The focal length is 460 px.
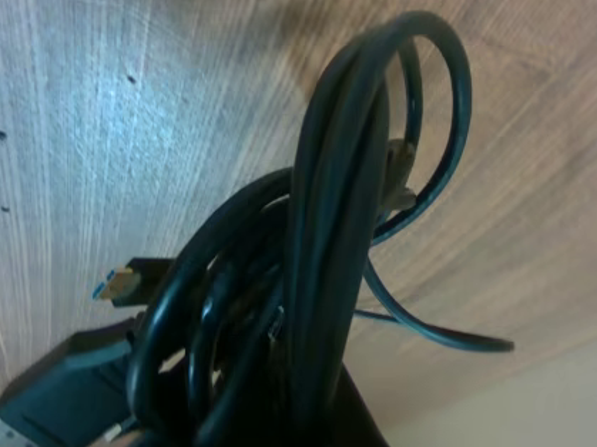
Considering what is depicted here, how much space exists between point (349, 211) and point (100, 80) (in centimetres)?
13.7

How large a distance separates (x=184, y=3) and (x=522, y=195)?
192 millimetres

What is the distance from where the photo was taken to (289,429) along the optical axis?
0.071 meters

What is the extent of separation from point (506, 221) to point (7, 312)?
1.078 feet

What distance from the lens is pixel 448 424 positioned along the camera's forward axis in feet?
2.001

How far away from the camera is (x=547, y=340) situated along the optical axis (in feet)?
1.423

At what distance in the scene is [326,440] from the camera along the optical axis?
7.1 centimetres

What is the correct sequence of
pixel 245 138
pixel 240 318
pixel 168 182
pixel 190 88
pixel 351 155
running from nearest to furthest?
pixel 351 155
pixel 240 318
pixel 190 88
pixel 245 138
pixel 168 182

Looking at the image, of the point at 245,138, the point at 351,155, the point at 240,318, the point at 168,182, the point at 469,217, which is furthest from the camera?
the point at 469,217

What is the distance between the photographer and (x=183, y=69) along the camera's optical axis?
0.167m

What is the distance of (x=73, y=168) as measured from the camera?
0.206 m

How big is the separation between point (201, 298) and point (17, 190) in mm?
169

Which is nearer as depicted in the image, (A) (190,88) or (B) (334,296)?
(B) (334,296)

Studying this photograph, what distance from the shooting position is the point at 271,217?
0.093 meters

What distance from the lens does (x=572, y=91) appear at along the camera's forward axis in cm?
18.6

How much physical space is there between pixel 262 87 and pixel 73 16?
2.64 inches

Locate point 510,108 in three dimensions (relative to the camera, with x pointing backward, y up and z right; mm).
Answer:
(-192, 49, 90)

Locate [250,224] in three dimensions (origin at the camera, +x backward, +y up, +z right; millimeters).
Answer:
(-92, 0, -10)

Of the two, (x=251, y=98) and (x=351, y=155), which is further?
(x=251, y=98)

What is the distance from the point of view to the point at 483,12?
154 millimetres

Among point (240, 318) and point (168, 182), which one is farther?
point (168, 182)

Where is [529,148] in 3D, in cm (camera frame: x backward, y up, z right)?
(-21.3, 3.5, 10.8)

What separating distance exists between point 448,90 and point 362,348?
0.946 ft
